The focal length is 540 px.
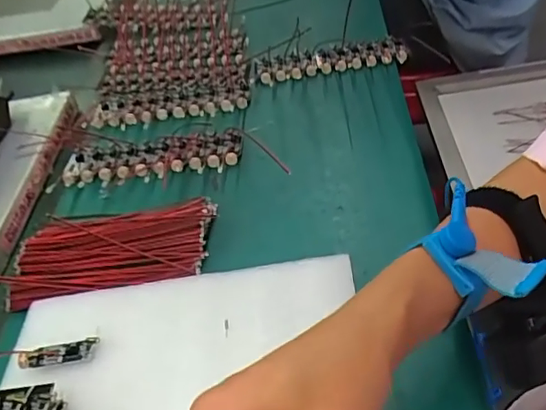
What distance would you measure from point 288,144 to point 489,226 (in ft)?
0.82

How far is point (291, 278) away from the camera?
0.36 meters

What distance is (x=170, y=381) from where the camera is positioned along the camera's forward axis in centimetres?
32.2

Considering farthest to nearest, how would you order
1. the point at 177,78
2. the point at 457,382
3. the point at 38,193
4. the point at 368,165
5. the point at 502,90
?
the point at 502,90, the point at 177,78, the point at 38,193, the point at 368,165, the point at 457,382

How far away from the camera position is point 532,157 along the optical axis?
302 mm

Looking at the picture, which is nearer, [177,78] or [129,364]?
[129,364]

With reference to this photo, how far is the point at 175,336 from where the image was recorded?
342mm

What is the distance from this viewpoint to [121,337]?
1.140 ft

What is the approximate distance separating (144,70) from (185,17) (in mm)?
130

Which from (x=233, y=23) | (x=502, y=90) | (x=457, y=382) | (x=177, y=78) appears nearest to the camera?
(x=457, y=382)

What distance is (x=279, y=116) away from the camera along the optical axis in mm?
527

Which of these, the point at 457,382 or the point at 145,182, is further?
the point at 145,182

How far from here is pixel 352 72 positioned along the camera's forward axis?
56.3cm

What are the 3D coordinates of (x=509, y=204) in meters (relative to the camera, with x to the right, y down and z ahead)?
(0.122, -0.001, 0.268)

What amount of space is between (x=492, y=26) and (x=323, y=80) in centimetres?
61.1

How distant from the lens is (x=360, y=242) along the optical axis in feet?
1.26

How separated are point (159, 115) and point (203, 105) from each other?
0.04 m

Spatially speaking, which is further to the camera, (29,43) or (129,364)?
(29,43)

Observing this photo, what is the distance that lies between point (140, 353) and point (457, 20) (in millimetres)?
912

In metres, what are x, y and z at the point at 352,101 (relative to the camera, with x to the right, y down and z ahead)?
(0.077, -0.099, 0.522)

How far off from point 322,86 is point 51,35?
39.2 cm

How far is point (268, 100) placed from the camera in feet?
1.82

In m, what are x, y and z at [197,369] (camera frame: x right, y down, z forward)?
(-0.044, 0.098, 0.325)
